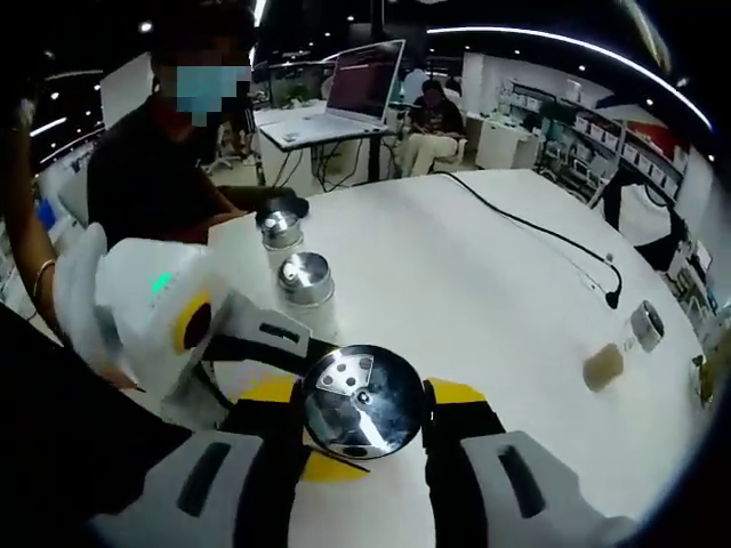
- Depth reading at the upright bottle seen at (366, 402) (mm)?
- About 92mm
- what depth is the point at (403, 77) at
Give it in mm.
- About 2916mm
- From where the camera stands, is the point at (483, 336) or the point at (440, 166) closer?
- The point at (483, 336)
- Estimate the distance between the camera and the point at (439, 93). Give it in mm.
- About 1625mm
